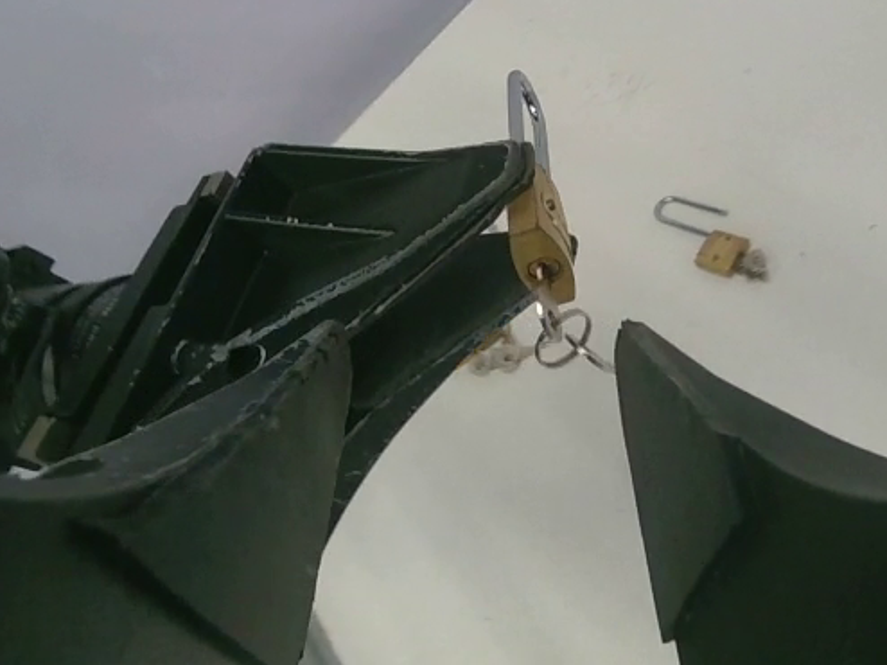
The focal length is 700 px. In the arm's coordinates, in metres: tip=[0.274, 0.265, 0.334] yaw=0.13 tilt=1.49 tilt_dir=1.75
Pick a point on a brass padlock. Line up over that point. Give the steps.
Brass padlock: pixel (537, 225)
Spot straight below the gripper: (747, 574)
Gap right in the picture: about 0.012 m, after correcting for the viewing angle (in raw pixels, the point is left of the landing spot)
Gap up in the picture: about 0.029 m
Picture right, in the arm's axes = (cos(yaw), sin(yaw)) = (cos(0.13), sin(0.13)) = (0.992, 0.130)
Picture up, in the arm's axes = (-sin(yaw), cos(yaw)) = (-0.130, 0.992)
Move = gap right * picture right + gap up * picture up = 0.012 * (0.992, 0.130) + 0.029 * (-0.130, 0.992) = (0.008, 0.030) m
New position = tip + move = (0.274, 0.265) + (0.008, 0.030) = (0.282, 0.295) m
Length of the move = sqrt(0.008^2 + 0.030^2) = 0.031 m
Lined up before the move (within 0.02 m)? 0.031 >= 0.02, so no
